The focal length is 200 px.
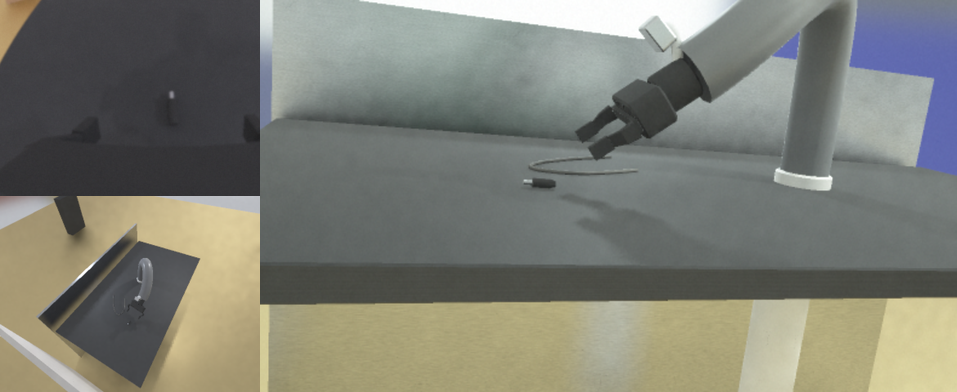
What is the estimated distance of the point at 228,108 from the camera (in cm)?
19.8

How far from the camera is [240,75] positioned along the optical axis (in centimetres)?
21.9

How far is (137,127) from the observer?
0.680 ft

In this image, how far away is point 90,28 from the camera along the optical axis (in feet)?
1.07

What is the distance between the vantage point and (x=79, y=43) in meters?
0.30

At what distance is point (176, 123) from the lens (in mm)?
193

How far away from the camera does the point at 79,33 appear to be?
0.32 m

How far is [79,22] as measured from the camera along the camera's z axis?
343mm

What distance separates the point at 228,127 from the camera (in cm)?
18.6
